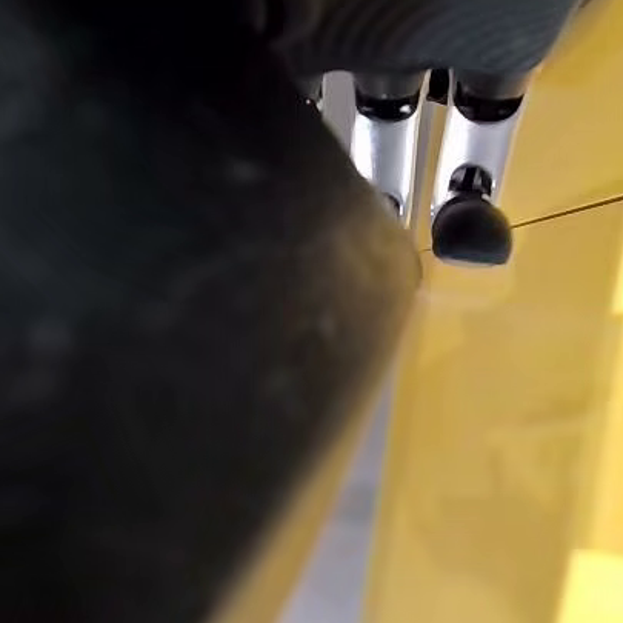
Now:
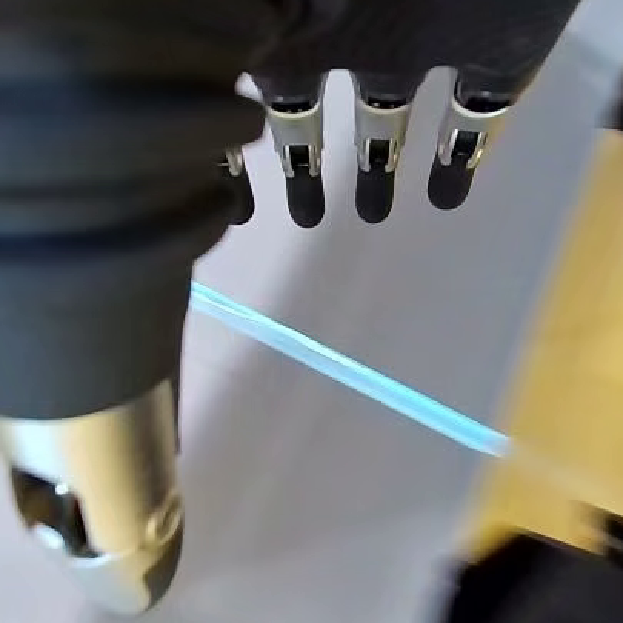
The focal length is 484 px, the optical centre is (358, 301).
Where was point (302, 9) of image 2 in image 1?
on the gripper
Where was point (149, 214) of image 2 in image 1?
on the gripper
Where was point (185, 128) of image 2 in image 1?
on the gripper
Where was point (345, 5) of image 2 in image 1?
on the gripper
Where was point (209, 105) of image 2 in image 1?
on the gripper
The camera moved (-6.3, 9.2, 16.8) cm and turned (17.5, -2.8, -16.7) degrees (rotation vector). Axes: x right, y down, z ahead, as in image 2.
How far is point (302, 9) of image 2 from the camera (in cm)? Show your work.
In image 1: it moves with the camera, so can't triangulate
Depth by eye ≈ 6.5 cm
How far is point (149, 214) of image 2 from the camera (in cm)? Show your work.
In image 1: it moves with the camera, so can't triangulate
Depth by eye ≈ 6.6 cm
